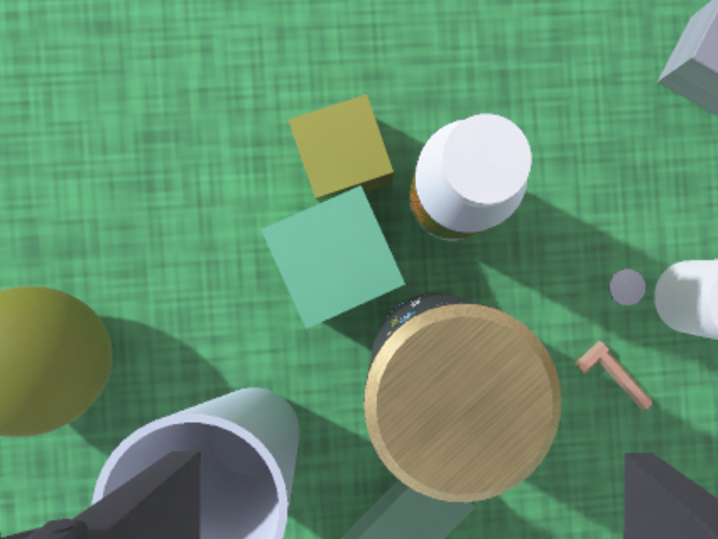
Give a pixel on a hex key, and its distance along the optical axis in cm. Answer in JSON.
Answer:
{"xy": [615, 372], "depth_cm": 31.5}

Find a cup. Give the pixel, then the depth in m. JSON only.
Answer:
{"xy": [225, 484], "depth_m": 0.312}

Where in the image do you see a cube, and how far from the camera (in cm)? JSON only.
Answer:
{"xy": [333, 257], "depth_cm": 28.0}

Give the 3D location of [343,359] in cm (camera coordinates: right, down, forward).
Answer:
(-0.7, 4.6, 32.8)

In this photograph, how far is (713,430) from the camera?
1.046 feet

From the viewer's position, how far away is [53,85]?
1.098ft

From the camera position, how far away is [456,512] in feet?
0.986

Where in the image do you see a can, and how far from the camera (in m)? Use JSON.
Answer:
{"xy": [460, 397], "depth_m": 0.204}

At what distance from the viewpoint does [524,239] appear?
0.324 m

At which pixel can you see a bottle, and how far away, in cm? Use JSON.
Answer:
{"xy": [472, 174], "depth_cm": 20.9}

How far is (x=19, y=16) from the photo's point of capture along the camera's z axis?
1.101 feet

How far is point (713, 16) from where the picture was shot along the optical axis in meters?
0.282

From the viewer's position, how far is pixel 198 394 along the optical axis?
1.086ft

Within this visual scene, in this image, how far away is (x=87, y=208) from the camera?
0.334m

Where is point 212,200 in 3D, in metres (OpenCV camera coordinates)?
(-0.073, -0.035, 0.331)
